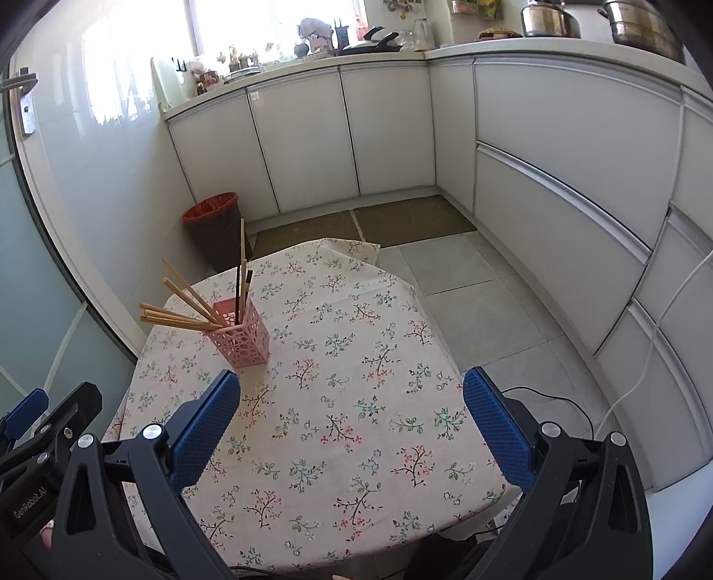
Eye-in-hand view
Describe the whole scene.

A table covered with a floral cloth stands in a kitchen with white cabinets and a grey tiled floor, and a pink basket of sticks sits on its left side. Behind it are a dark bin, brown mats and a counter holding pots and other kitchen items under a bright window. Black gripper parts with blue pads reach in from the bottom of the view.

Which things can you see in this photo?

I can see a table with a floral cloth, a pink basket of sticks, a bin, white cabinets, a countertop with metal pots, and black and blue gripper jaws.

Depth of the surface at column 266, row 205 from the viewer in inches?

Looks like 50.1 inches.

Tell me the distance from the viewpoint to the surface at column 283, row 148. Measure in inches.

About 43.5 inches from the camera.

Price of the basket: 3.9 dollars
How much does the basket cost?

The basket costs 3.9 dollars.

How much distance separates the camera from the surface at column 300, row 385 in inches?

15.9 inches from the camera.

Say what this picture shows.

It shows a kitchen where a pink basket full of thin sticks stands on a table with a flowered cloth, in front of a gripper.

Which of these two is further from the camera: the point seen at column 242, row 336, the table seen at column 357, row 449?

It's the point seen at column 242, row 336.

